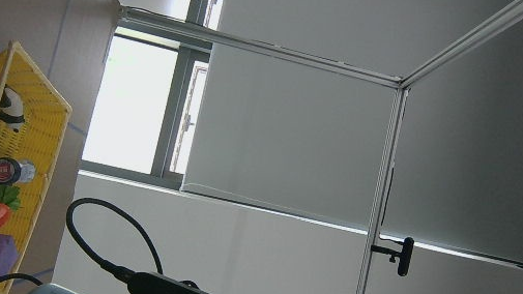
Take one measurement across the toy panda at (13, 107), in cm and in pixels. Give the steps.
Physical size ≈ 5.5 cm
Endpoints: (7, 124), (18, 94)
Size in the image = √((18 − 7)² + (124 − 94)²) = 32 px
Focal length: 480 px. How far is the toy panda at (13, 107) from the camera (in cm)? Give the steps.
Distance from the camera = focal length × physical size / size in the image = 480 × 5.5 / 32 = 82.5 cm
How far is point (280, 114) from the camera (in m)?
2.752
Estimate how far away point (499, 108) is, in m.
2.965
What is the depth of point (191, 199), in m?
2.511
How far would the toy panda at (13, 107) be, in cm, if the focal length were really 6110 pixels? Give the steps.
Distance from the camera = focal length × physical size / size in the image = 6110 × 5.5 / 32 = 1050.2 cm
